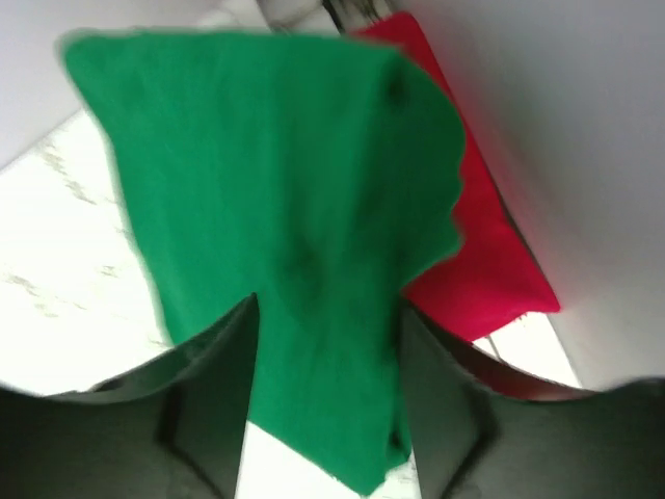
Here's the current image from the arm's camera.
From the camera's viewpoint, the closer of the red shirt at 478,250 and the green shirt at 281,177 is the green shirt.
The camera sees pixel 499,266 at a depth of 220mm.
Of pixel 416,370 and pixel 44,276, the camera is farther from pixel 44,276.
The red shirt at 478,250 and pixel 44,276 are 327mm apart.
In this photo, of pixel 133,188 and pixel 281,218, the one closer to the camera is pixel 281,218.
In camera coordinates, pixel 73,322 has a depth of 318mm.
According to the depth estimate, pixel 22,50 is 225mm from the camera.
